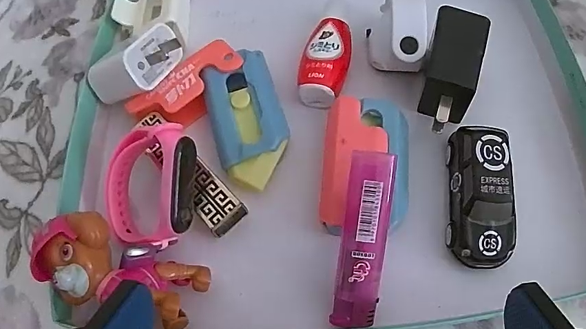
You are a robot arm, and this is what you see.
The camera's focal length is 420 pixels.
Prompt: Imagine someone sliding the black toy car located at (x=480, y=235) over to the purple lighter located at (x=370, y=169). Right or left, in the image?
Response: left

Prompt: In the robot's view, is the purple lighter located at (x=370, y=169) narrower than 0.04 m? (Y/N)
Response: Y

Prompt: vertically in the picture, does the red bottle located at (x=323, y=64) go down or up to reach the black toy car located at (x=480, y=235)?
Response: down

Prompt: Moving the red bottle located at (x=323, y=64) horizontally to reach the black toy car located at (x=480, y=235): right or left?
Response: right

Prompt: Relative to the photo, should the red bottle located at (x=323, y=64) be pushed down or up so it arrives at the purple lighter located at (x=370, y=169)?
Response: down

